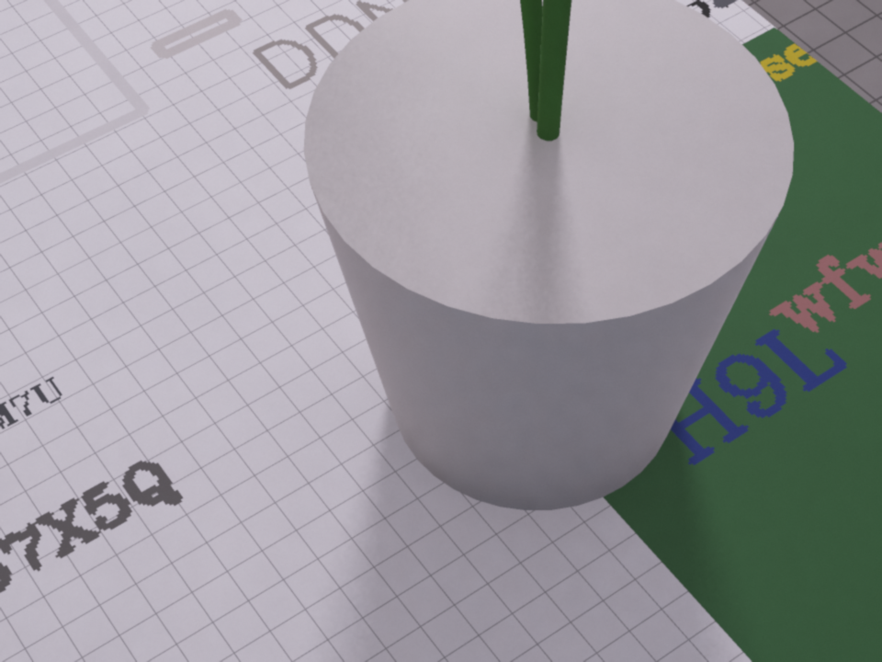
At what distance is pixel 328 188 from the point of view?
29.0cm

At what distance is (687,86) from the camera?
12.00 inches

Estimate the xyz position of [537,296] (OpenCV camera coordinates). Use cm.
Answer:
(1.6, -0.6, 27.5)

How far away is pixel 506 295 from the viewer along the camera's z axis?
275 mm

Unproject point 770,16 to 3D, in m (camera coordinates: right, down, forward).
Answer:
(0.293, -0.280, 1.466)

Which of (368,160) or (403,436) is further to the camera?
(403,436)

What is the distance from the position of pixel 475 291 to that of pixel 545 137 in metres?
0.037

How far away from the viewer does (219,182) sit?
1.310 ft

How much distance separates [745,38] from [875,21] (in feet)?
3.586

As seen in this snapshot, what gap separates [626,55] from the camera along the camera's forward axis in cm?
31.0

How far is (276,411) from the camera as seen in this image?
35.8cm

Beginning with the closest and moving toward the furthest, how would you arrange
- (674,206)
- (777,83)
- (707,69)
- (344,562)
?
(674,206) < (707,69) < (344,562) < (777,83)

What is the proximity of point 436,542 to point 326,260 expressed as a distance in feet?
0.262

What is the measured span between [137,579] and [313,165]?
0.317ft

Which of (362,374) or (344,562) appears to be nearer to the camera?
(344,562)

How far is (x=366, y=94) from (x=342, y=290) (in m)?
0.082

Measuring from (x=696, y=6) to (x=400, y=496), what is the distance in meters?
0.170

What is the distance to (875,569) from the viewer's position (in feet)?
1.091

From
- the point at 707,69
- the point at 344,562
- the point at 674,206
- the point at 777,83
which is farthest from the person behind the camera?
the point at 777,83

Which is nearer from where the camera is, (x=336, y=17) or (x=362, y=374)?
(x=362, y=374)

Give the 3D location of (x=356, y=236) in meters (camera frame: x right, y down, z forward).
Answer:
(-0.014, -0.016, 0.283)

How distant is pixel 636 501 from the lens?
13.50 inches

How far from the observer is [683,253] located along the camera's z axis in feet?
0.919
